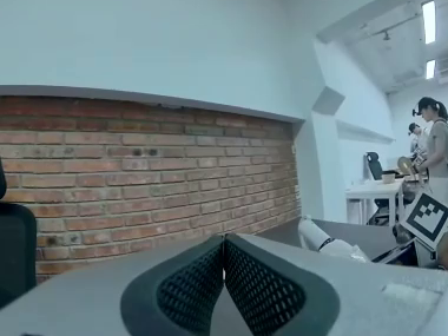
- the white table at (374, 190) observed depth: 57.8 inches.
